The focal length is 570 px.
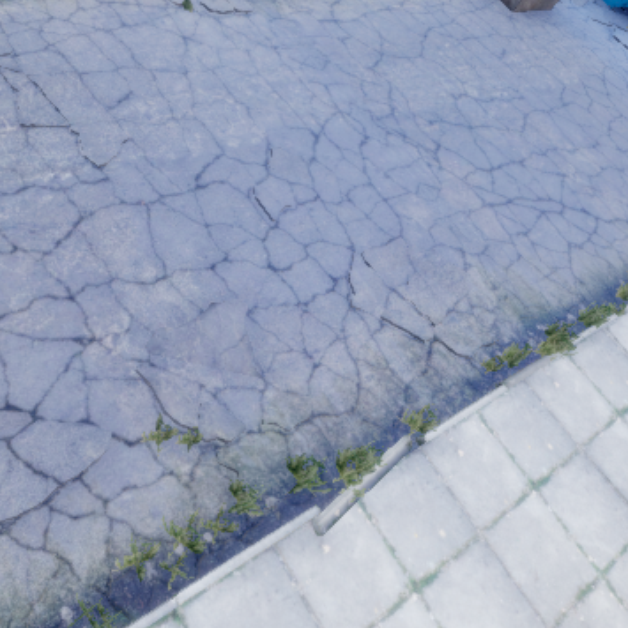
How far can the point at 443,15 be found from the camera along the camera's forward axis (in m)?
12.7

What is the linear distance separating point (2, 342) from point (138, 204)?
2.33m

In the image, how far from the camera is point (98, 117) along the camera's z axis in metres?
6.92

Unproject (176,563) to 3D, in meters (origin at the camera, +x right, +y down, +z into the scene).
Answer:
(-1.16, 2.06, 4.64)

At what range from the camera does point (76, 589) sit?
4235mm

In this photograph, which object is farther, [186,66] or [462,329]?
[186,66]

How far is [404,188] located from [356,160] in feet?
2.74

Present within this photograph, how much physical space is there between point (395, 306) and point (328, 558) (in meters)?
3.20

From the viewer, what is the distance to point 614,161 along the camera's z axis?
38.7ft

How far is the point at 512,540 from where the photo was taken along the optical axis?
6.12 metres

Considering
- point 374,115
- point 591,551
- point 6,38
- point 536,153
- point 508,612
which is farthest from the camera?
point 536,153

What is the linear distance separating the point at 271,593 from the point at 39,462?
2.24 meters

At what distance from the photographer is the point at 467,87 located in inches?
443

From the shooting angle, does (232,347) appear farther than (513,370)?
No

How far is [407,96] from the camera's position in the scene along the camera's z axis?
10.2 metres

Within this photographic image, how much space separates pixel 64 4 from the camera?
7.92 m

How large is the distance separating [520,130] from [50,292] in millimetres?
9208

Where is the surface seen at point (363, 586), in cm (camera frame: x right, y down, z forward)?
(41, 243, 521)

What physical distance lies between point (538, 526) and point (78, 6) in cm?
918

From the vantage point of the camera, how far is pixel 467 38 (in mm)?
12507

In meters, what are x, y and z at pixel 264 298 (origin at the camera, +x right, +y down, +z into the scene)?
(-0.60, -0.19, 6.50)

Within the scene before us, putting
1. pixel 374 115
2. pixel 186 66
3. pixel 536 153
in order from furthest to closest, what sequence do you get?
pixel 536 153 > pixel 374 115 > pixel 186 66

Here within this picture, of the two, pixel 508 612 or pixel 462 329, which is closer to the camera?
pixel 508 612
